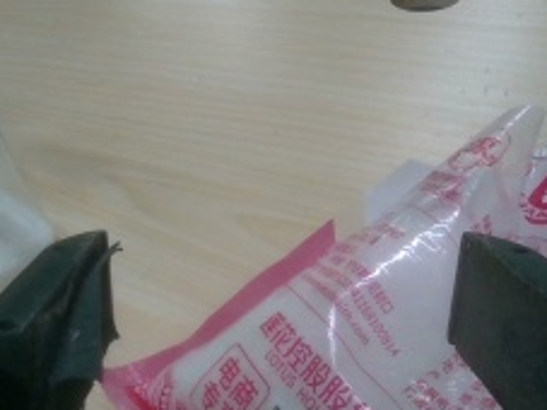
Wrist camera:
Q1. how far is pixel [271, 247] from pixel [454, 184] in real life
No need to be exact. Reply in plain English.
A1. The vector from pixel [454, 184] to pixel [271, 247] has a length of 10 cm.

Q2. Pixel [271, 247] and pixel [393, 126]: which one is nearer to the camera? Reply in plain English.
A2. In the comparison between pixel [271, 247] and pixel [393, 126], the closer to the camera is pixel [271, 247].

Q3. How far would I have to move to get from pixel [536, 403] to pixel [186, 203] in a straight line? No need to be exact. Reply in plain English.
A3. The straight-line distance between pixel [536, 403] and pixel [186, 203] is 21 cm.

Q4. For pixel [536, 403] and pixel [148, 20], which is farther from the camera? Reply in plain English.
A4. Of pixel [536, 403] and pixel [148, 20], the one with the larger depth is pixel [148, 20].

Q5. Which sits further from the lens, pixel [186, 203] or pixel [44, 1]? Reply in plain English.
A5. Between pixel [44, 1] and pixel [186, 203], the object deeper in the scene is pixel [44, 1].

